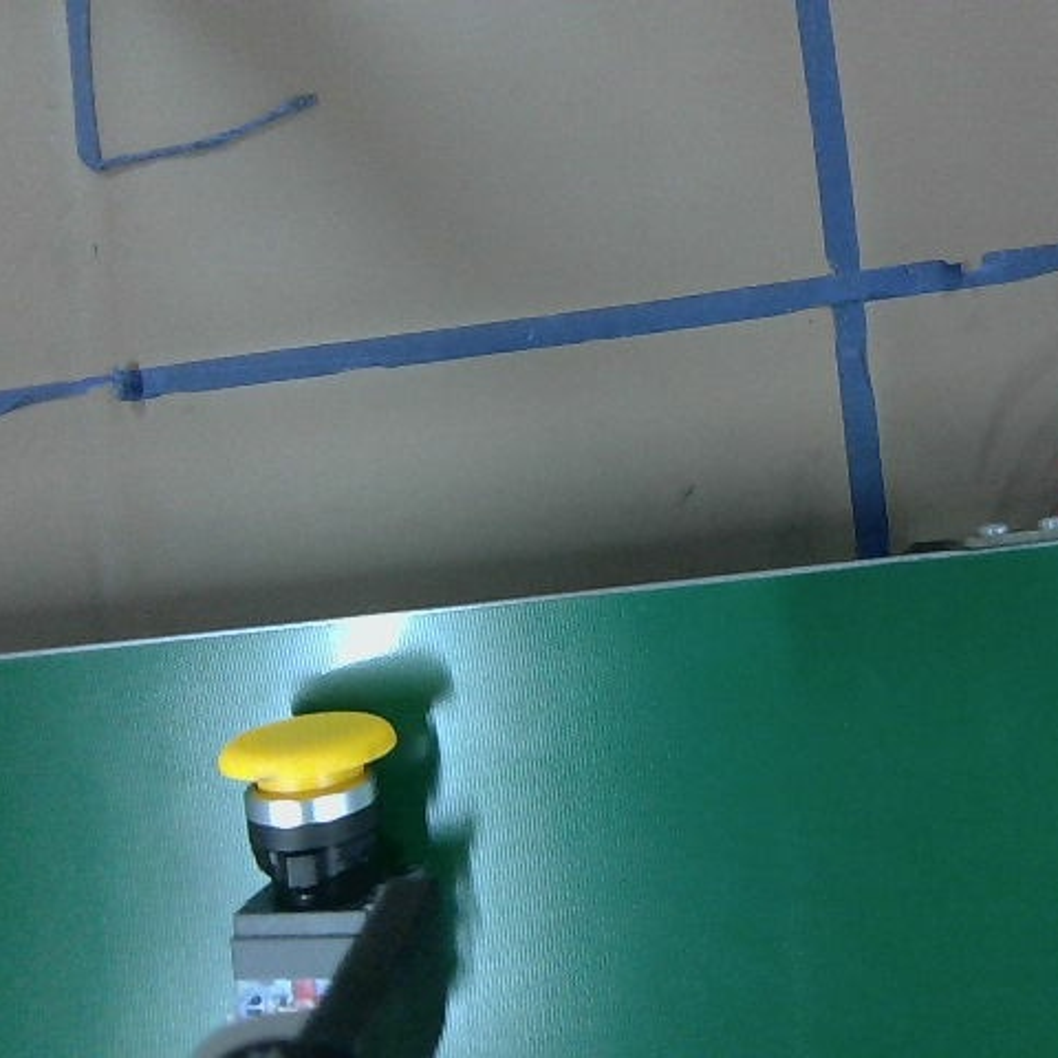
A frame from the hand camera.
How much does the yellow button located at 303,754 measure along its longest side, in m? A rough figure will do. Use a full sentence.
The longest visible dimension of the yellow button located at 303,754 is 0.04 m.
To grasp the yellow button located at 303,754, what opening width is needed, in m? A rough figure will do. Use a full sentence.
The width across the yellow button located at 303,754 works out to 0.02 m.
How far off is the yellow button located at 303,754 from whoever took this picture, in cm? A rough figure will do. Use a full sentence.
From the lens, the yellow button located at 303,754 is about 25 cm away.
